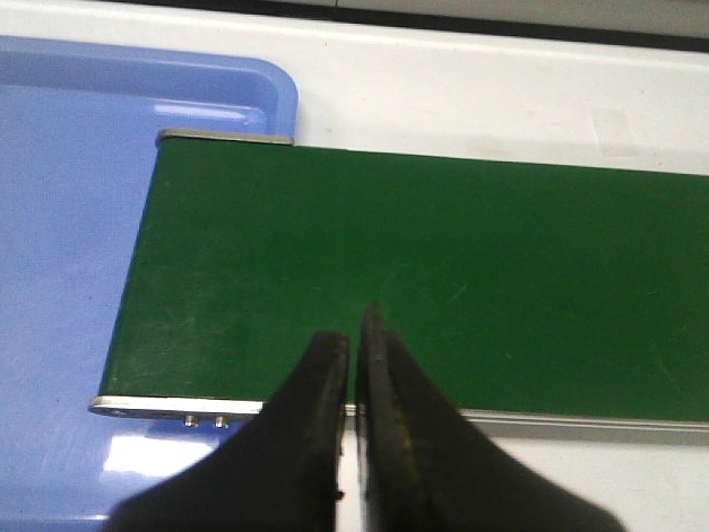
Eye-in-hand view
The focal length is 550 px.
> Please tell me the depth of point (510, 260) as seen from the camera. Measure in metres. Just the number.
0.305
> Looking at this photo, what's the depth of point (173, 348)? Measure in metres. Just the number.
0.269
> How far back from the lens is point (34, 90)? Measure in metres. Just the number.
0.403
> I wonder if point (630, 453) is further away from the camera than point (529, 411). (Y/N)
Y
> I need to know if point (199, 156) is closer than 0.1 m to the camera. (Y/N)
N
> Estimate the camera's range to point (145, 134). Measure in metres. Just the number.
0.395
